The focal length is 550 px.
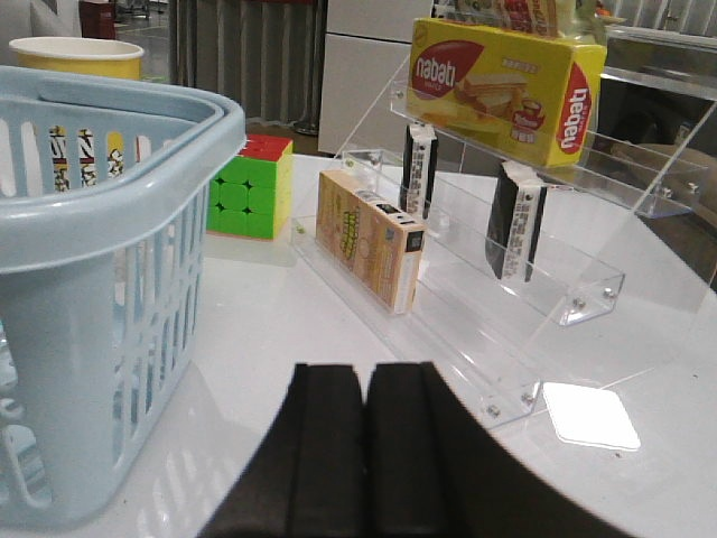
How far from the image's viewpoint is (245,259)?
1.830 ft

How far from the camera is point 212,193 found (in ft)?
1.885

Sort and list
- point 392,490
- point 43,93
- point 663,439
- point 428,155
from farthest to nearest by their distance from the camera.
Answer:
point 428,155 → point 663,439 → point 43,93 → point 392,490

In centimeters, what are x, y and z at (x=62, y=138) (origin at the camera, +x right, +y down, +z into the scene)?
(-19.5, -7.8, 37.1)

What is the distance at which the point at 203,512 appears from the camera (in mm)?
297

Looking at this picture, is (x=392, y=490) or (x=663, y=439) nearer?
(x=392, y=490)

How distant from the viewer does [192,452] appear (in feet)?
1.090

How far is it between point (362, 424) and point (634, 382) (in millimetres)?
416

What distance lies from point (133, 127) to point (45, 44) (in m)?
0.278

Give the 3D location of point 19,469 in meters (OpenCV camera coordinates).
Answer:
(-0.150, 0.095, 0.249)

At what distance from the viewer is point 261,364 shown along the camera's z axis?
41.3 cm

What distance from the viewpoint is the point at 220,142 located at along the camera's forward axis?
282 mm

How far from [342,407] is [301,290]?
0.420 m

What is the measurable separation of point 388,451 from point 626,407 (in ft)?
1.274

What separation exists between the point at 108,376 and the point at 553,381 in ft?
1.064

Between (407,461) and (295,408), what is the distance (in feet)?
0.073

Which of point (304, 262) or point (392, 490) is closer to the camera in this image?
point (392, 490)

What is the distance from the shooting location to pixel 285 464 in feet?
0.266

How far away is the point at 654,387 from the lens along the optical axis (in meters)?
0.438

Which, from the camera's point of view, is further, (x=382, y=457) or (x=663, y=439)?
(x=663, y=439)

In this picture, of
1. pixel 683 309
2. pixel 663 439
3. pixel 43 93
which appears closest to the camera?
pixel 43 93

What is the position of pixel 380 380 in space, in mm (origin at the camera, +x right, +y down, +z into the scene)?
(5, 24, 105)

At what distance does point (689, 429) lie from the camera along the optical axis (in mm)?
397
